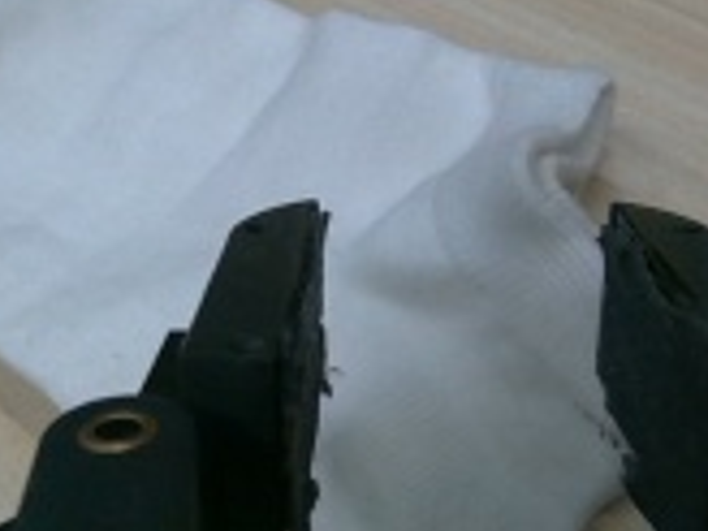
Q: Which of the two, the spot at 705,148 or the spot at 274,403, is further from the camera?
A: the spot at 705,148
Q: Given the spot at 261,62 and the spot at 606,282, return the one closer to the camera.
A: the spot at 606,282
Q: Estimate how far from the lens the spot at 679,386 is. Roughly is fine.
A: 76 mm
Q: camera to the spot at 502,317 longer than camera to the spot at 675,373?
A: yes
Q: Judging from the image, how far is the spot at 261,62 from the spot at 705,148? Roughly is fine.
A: 78 mm
